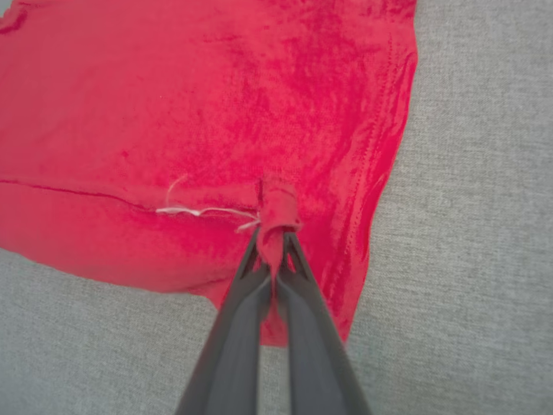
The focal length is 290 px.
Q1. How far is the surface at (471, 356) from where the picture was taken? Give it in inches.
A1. Somewhere near 5 in.

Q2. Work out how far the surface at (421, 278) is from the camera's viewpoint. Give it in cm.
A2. Approximately 13 cm.

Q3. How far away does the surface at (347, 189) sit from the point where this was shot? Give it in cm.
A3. It's roughly 14 cm from the lens.

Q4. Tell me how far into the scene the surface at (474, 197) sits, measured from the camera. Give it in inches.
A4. About 5 in from the camera.

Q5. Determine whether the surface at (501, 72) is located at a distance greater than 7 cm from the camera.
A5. yes

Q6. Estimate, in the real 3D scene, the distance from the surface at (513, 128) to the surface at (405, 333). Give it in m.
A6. About 0.11 m.

